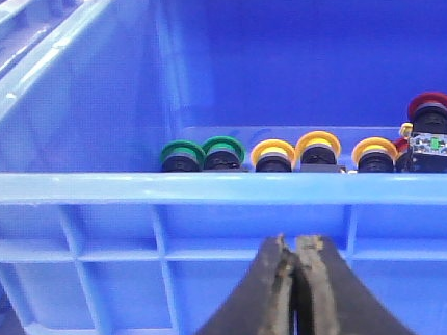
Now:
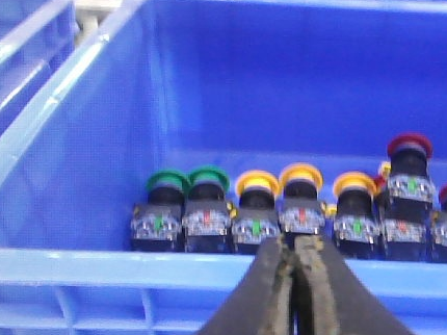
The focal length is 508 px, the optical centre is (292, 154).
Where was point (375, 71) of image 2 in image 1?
[391, 31]
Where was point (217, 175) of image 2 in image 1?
[232, 144]
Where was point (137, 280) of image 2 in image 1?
[145, 199]
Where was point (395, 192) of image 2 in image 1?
[418, 150]
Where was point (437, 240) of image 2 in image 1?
out of view
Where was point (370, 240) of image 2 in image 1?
hidden
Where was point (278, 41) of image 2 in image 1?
[288, 4]
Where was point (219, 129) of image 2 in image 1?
[232, 103]
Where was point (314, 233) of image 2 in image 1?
hidden
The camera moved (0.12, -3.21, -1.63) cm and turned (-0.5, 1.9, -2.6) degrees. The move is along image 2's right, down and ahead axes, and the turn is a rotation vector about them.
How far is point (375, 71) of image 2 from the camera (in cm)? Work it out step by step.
In image 1: (391, 31)
Lens distortion: small
Without the rotation = (391, 31) rotated by (0.5, -1.9, 2.6) degrees = (379, 31)
Disparity in y = 31 - 71 = -40 px
Pixels from centre = 31 - 154 = -123 px
Depth = (focal length * move down - pixels from centre * move ahead) / disparity = (508 * (-3.21) - (-123) * (-1.63)) / (-40) = (-1630.68 - 200.49) / (-40) = -1831.17 / (-40) = 45.8 cm
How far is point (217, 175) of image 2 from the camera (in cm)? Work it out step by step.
In image 1: (232, 144)
Lens distortion: small
Without the rotation = (232, 144) rotated by (0.5, -1.9, 2.6) degrees = (215, 136)
Disparity in y = 136 - 175 = -39 px
Pixels from centre = 136 - 154 = -18 px
Depth = (focal length * move down - pixels from centre * move ahead) / disparity = (508 * (-3.21) - (-18) * (-1.63)) / (-39) = (-1630.68 - 29.34) / (-39) = -1660.02 / (-39) = 42.6 cm
